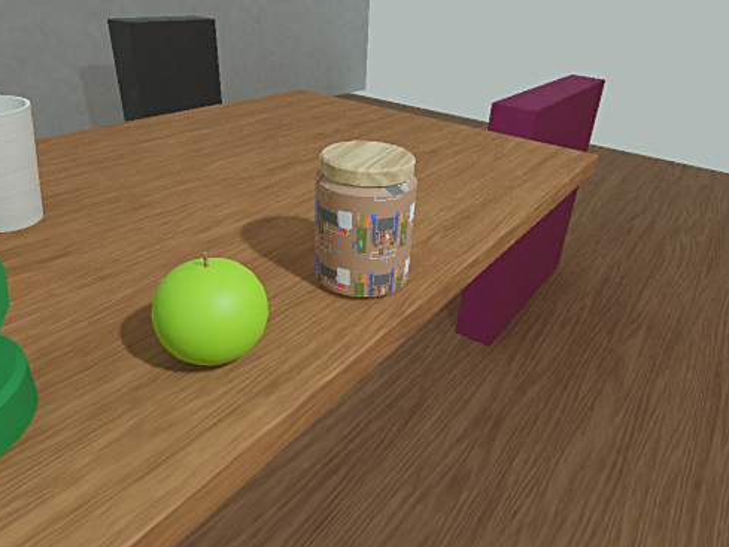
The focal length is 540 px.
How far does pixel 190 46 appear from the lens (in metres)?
2.485

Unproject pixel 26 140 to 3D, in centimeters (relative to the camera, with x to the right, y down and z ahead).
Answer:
(-31.4, -12.4, 51.4)

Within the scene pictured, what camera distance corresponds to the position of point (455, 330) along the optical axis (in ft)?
6.637

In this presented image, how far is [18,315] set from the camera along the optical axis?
1.364ft

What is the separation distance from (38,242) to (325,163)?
0.301m

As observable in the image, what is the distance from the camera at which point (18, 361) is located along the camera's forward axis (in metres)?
0.319

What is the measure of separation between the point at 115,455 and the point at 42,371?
3.93 inches

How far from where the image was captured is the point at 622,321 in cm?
212.4

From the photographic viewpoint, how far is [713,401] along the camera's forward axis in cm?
173.0

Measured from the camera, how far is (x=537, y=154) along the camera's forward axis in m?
0.854

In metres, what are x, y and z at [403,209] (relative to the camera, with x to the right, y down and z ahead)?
(0.031, -0.051, 0.422)

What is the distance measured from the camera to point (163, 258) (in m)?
0.501

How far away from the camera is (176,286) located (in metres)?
0.341

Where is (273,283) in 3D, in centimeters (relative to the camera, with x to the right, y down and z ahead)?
(-7.9, 0.9, 47.1)
